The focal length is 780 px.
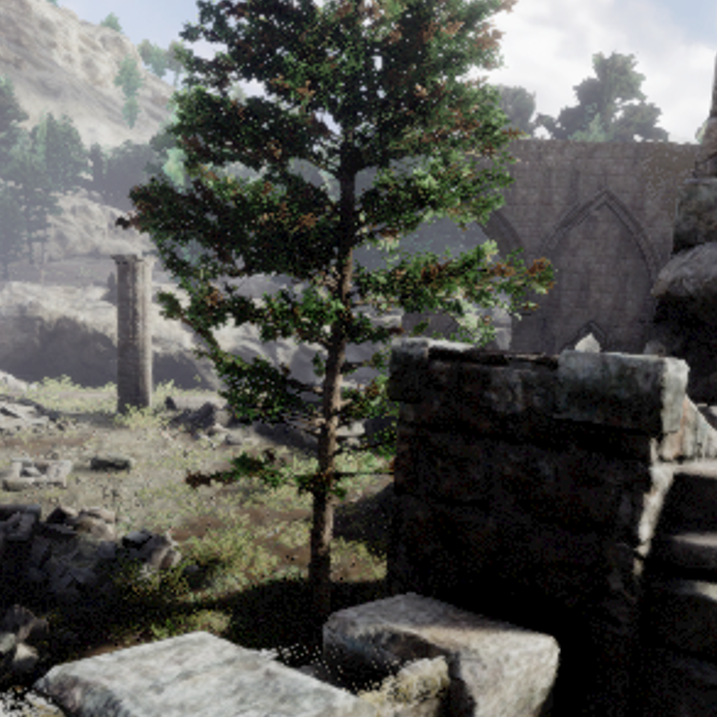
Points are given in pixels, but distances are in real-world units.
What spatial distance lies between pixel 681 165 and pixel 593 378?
23.5 meters

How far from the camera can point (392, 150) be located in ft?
41.4

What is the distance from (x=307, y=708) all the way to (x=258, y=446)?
825 inches

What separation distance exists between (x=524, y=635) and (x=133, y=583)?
12237mm

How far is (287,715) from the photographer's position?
198 cm

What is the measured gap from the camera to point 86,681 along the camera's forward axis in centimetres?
210

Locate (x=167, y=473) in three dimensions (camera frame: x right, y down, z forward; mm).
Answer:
(-4894, 3093, 20307)

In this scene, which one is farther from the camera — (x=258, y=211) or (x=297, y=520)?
(x=297, y=520)

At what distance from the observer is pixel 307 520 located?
17.8 m

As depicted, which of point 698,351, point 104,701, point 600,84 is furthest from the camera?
point 600,84

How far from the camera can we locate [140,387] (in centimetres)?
2515

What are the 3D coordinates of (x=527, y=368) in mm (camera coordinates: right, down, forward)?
(732, 64, 3400)

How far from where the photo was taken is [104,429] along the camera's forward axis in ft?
77.5

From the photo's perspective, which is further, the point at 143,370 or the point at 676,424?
the point at 143,370

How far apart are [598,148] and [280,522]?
15289mm

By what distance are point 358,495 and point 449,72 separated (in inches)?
433

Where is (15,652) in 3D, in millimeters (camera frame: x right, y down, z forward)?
(-5168, 4463, 11479)

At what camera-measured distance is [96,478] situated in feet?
65.0

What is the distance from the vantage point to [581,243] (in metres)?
25.0

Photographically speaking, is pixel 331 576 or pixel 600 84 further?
pixel 600 84

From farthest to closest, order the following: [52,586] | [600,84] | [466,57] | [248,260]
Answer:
[600,84]
[52,586]
[248,260]
[466,57]

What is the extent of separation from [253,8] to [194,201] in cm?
290

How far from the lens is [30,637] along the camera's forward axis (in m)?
12.2
